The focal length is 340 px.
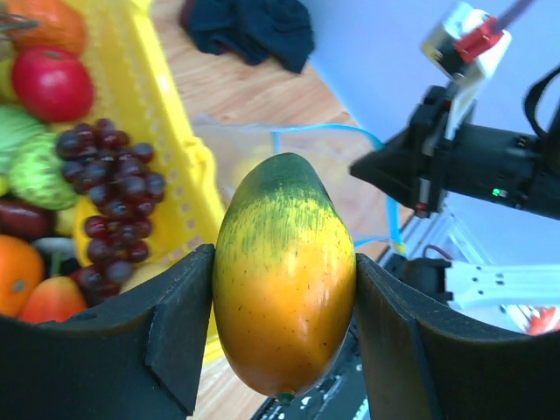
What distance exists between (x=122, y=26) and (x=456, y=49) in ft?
0.946

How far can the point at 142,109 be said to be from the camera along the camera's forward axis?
0.318 m

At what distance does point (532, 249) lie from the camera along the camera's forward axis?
0.723 m

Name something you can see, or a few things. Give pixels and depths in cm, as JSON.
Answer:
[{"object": "green-and-orange mango", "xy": [283, 262], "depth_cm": 11.3}, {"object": "red fruit", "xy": [50, 80], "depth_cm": 35.1}]

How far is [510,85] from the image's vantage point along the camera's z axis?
0.568 m

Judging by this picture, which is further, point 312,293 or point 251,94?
point 251,94

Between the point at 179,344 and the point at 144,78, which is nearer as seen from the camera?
the point at 179,344

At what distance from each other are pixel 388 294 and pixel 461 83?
19.1 centimetres

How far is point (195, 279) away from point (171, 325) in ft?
0.076

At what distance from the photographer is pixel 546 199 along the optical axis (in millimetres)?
237

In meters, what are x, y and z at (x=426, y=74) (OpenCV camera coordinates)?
(0.274, -0.268, 0.657)

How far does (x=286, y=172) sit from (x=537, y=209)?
0.673ft

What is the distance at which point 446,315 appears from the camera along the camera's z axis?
80 millimetres

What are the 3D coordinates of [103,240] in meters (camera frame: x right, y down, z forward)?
(-0.145, 0.022, 0.272)

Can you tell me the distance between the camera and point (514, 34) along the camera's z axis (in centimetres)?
52.8

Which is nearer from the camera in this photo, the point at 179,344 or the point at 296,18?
the point at 179,344

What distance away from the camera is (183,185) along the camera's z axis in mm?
286

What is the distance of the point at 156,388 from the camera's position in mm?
83
